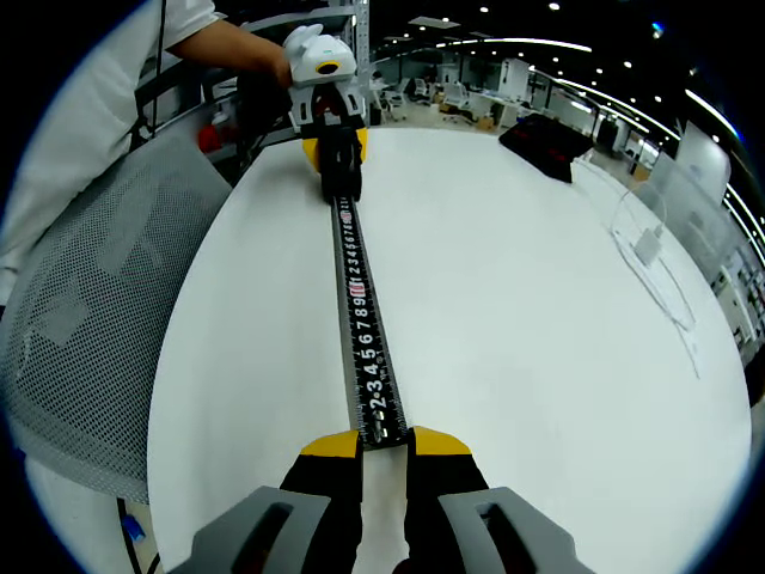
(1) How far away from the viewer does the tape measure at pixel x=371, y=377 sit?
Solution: 13.6 cm
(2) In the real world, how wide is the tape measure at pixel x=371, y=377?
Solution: 2.6 cm
